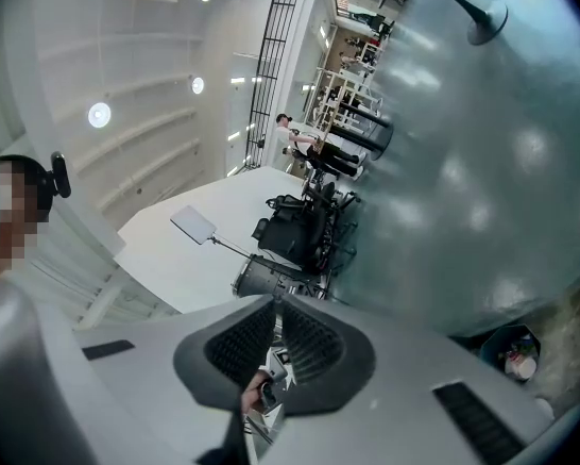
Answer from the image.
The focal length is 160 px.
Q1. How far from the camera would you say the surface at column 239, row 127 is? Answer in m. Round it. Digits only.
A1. 6.9

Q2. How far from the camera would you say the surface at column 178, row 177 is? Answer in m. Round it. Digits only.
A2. 6.2

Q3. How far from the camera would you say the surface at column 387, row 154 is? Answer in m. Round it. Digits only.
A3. 1.7

